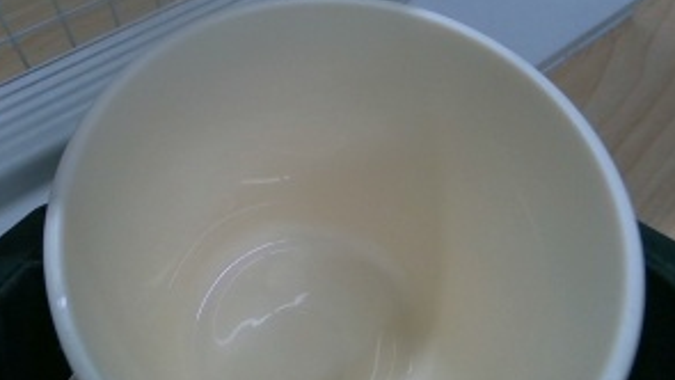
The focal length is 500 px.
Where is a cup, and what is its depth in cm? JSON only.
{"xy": [332, 246], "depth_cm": 13.8}
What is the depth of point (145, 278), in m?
0.10
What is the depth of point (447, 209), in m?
0.10
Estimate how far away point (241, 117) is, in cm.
10.2
